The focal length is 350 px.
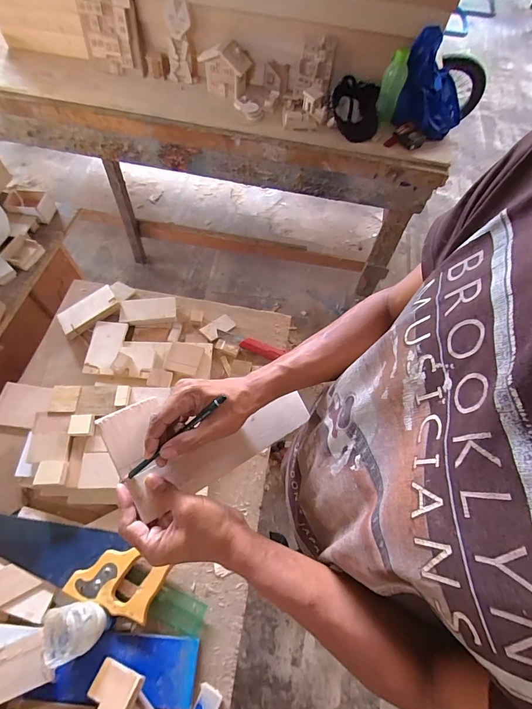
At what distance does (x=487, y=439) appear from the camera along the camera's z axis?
0.646 ft

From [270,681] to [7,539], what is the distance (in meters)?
0.990

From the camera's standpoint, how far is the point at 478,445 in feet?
0.659

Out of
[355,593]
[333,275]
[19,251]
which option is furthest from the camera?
[333,275]

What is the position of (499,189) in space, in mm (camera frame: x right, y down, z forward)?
(172, -122, 259)

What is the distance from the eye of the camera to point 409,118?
1.130 m

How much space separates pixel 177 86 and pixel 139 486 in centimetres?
143.0

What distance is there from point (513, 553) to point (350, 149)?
1.257m

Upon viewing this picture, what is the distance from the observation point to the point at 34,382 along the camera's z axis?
723 millimetres

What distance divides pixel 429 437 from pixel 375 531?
0.296 ft

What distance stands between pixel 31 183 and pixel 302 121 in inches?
68.84

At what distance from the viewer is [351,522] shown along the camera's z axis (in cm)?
34.7

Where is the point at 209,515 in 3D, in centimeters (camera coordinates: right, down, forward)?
(-5.7, 16.3, 35.5)

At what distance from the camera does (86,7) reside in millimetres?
1085

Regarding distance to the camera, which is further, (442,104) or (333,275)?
(333,275)

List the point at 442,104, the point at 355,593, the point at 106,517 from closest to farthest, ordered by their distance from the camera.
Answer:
the point at 355,593
the point at 106,517
the point at 442,104

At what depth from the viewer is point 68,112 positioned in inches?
46.73

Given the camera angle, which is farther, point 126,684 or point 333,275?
point 333,275

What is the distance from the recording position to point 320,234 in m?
1.972

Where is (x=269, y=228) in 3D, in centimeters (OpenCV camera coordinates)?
(1.8, -69.7, 193.7)

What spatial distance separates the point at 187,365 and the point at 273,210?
5.339 ft

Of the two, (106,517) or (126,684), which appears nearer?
(126,684)

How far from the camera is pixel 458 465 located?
0.695 ft
